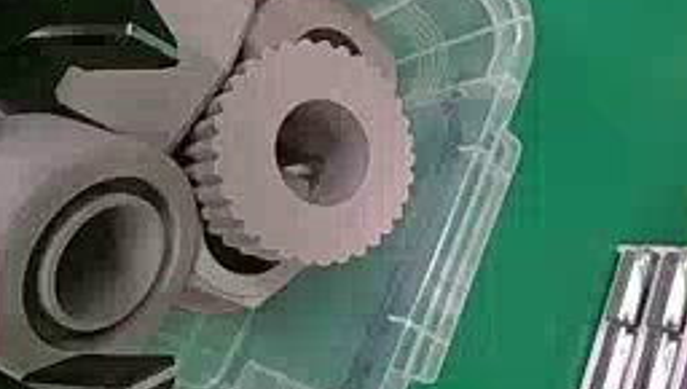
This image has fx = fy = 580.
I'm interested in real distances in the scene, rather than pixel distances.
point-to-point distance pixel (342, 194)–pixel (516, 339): 10 inches
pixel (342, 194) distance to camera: 12 inches
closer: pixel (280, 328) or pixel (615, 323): Pixel (280, 328)
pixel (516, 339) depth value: 19 inches
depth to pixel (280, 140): 13 inches
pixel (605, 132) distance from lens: 22 inches
